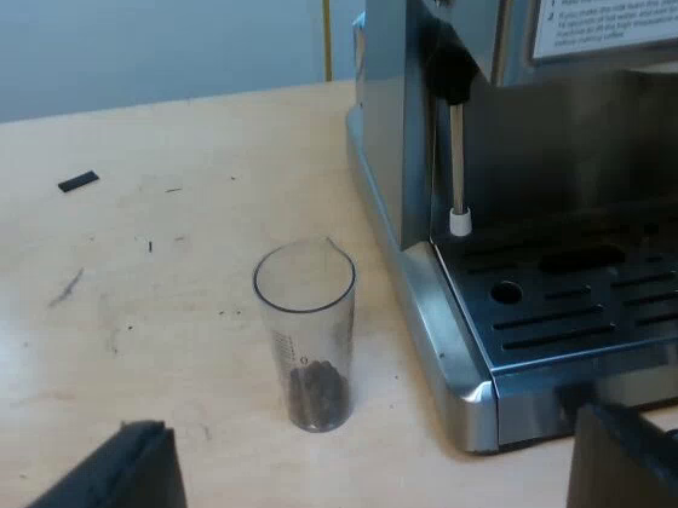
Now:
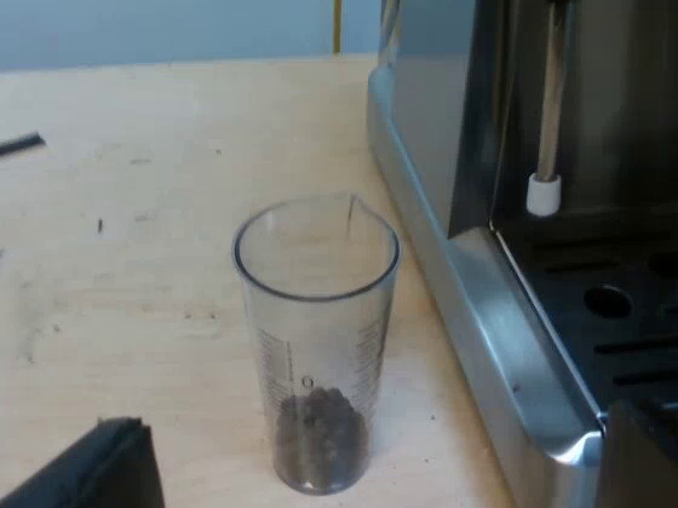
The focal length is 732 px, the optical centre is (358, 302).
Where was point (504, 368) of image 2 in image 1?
[435, 342]
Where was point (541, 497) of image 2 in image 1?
[459, 424]
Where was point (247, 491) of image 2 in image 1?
[271, 432]
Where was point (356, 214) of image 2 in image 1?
[329, 252]
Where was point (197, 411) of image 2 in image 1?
[234, 381]
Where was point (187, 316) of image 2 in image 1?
[220, 313]
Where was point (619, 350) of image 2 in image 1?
[511, 326]
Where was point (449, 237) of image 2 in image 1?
[402, 250]
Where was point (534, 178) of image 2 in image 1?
[452, 212]
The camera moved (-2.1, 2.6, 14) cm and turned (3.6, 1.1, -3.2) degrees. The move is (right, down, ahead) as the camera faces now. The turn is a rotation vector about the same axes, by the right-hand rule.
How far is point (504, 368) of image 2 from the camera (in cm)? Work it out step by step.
Same point in image 1: (435, 342)
Lens distortion: small
Without the rotation = (435, 342) rotated by (-3.6, -1.1, 3.2) degrees = (418, 392)
Parallax in x = 418 - 504 = -86 px
Pixels from centre = 418 - 358 = 60 px
Depth = (focal length * move right - pixels from centre * move ahead) / parallax = (732 * (-2.1) - 60 * 14) / (-86) = (-1537.2 - 840) / (-86) = -2377.2 / (-86) = 27.6 cm
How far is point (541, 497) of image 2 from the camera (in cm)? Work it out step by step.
Same point in image 1: (459, 424)
Lens distortion: small
Without the rotation = (459, 424) rotated by (-3.6, -1.1, 3.2) degrees = (438, 477)
Parallax in x = 438 - 541 = -103 px
Pixels from centre = 438 - 358 = 80 px
Depth = (focal length * move right - pixels from centre * move ahead) / parallax = (732 * (-2.1) - 80 * 14) / (-103) = (-1537.2 - 1120) / (-103) = -2657.2 / (-103) = 25.8 cm
